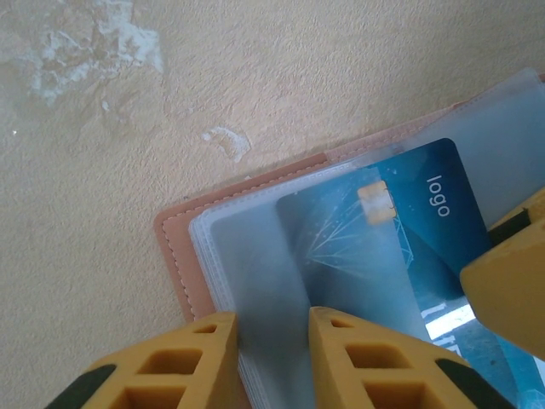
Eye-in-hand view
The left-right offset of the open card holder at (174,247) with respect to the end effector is 3.1 cm left.
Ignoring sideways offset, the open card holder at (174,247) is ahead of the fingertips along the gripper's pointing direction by 1.8 cm.
